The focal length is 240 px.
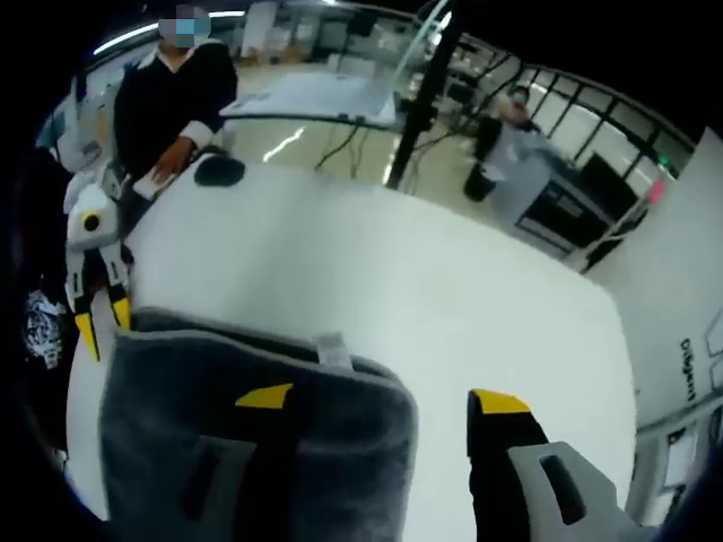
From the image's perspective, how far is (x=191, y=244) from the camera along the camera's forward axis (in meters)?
0.243

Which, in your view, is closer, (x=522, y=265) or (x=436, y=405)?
(x=436, y=405)

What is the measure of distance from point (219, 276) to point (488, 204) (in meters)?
2.269

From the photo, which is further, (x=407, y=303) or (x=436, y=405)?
(x=407, y=303)

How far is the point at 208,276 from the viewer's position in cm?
23.0

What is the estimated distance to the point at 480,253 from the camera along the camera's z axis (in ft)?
1.227

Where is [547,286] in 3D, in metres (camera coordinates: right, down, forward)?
(0.339, 0.009, 0.390)

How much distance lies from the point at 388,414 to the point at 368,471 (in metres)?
0.060

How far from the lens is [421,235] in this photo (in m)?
0.355

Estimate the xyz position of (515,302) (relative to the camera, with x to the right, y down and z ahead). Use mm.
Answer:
(223, 33, 339)

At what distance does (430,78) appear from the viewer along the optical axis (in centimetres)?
32.5

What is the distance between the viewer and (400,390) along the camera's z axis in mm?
215

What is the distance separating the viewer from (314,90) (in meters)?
0.293

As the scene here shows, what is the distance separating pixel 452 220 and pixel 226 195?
37.8 centimetres

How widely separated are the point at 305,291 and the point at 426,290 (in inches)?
5.84

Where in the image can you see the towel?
(249, 453)

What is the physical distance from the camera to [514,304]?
33.4 cm

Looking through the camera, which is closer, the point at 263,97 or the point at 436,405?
the point at 436,405
